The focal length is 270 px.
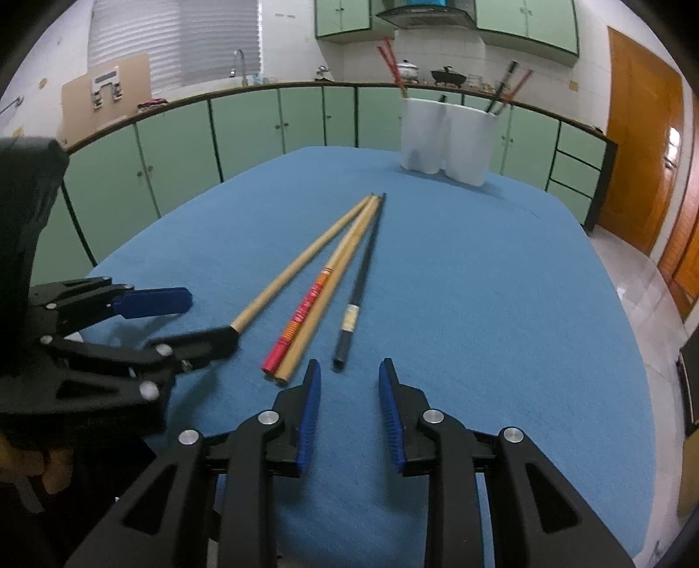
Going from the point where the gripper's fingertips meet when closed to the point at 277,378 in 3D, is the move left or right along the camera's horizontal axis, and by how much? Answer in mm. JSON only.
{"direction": "left", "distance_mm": 38}

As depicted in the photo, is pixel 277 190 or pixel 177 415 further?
pixel 277 190

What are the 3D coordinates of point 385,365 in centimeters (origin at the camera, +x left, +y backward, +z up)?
(-1.6, -11.9, -3.1)

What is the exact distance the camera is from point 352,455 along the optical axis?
10.4 centimetres

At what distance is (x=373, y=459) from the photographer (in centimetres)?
10.3

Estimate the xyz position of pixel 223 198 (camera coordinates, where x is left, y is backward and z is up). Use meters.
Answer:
(0.179, -0.332, 0.140)

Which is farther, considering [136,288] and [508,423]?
[136,288]

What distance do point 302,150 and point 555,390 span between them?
1.990 ft

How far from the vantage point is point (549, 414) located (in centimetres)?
10.7

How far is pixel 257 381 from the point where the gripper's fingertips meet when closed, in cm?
5.0

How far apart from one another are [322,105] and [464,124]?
6.031 feet

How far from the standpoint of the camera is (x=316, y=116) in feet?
5.435

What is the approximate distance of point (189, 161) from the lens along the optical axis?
1107 mm

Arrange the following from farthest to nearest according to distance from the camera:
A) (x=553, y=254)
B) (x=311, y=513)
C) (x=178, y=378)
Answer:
(x=553, y=254)
(x=178, y=378)
(x=311, y=513)

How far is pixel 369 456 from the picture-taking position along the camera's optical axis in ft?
0.339

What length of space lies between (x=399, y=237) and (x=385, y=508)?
209 mm

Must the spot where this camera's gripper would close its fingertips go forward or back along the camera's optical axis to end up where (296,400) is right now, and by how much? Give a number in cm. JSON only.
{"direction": "back", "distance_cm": 4.0}

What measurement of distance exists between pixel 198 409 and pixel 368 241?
0.180 meters

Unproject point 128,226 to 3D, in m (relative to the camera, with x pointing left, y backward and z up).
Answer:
(1.111, -0.971, 0.356)

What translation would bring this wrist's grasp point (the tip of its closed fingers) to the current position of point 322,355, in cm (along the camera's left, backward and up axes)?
(1.6, -1.6, 0.5)

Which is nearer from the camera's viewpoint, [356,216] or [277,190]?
[356,216]

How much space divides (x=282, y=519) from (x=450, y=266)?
7.91 inches

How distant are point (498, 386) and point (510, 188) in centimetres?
39.5

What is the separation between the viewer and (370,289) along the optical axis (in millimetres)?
185

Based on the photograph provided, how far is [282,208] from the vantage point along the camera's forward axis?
287 mm

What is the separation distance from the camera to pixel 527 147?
1347 mm

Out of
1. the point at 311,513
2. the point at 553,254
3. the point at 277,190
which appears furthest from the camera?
the point at 277,190
